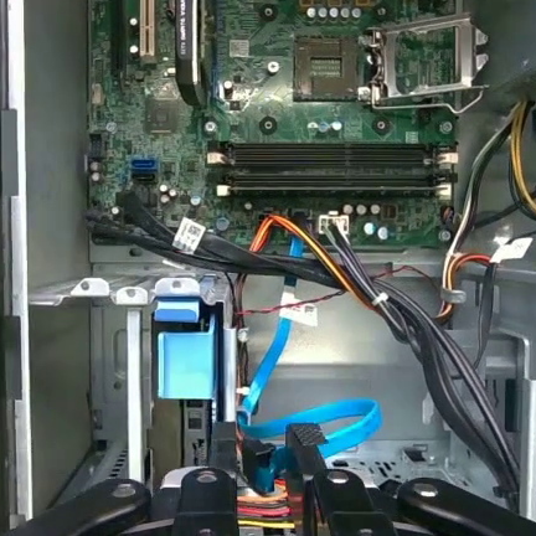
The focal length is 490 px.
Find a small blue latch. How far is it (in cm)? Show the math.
Pixel: (186, 352)
Opposite edges: (187, 333), (187, 398)
Apparent span = 398 - 333 = 65 px
Physical span ≈ 2.6 cm
Depth = focal length · physical span / apparent span = 490 · 2.6 / 65 = 19.6 cm
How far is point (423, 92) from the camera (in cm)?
30.8
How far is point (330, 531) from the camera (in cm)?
9.3
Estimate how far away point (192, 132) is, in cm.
32.9
